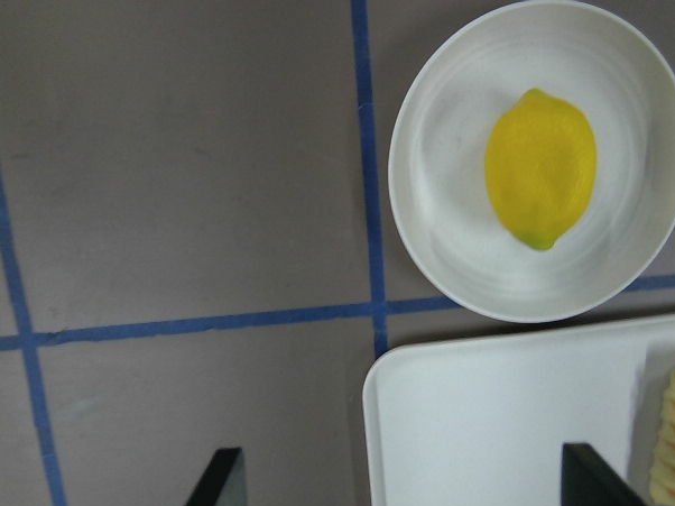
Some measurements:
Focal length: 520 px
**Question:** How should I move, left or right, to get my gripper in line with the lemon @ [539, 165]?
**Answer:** right

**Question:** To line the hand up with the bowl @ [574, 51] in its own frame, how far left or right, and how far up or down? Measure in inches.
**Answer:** right 4.9 in, up 7.0 in

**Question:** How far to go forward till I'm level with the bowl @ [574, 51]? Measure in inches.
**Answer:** approx. 7.8 in

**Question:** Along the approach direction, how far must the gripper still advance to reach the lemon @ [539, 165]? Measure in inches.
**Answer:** approx. 5.9 in

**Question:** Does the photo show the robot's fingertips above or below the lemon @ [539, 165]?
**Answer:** below

